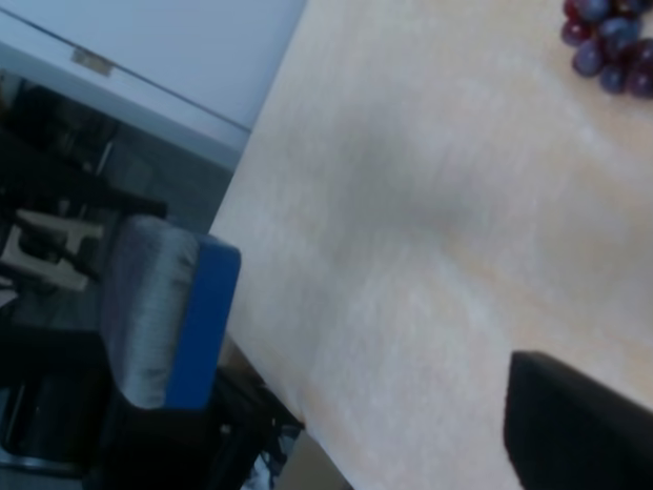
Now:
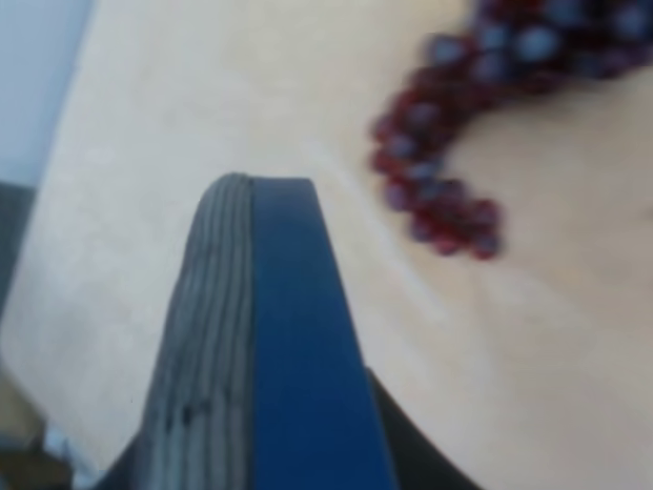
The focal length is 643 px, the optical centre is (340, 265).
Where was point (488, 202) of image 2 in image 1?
out of view
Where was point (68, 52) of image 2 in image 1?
[289, 30]
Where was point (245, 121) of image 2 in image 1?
[442, 42]
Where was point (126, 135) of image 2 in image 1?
[329, 80]
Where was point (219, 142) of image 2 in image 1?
[414, 66]
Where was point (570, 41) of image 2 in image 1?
out of view
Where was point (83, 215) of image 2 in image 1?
[280, 153]
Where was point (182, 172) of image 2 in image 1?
[375, 99]
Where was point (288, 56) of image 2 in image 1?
out of view
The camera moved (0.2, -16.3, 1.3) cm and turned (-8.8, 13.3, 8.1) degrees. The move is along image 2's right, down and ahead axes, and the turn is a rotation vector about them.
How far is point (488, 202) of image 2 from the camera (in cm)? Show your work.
Match in image 1: out of view, so can't triangulate
Depth ≈ 36.6 cm
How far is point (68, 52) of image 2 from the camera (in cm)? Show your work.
Match in image 1: (289, 30)
Lens distortion: small
With the camera's turn undone = (289, 30) rotated by (8.8, -13.3, -8.1) degrees = (78, -84)
Disparity in y = -84 - 52 = -136 px
Pixels from centre = -84 - 265 = -349 px
Depth = (focal length * move down - pixels from centre * move ahead) / disparity = (643 * (-16.3) - (-349) * 1.3) / (-136) = (-10480.9 - (-453.7)) / (-136) = -10027.2 / (-136) = 73.7 cm
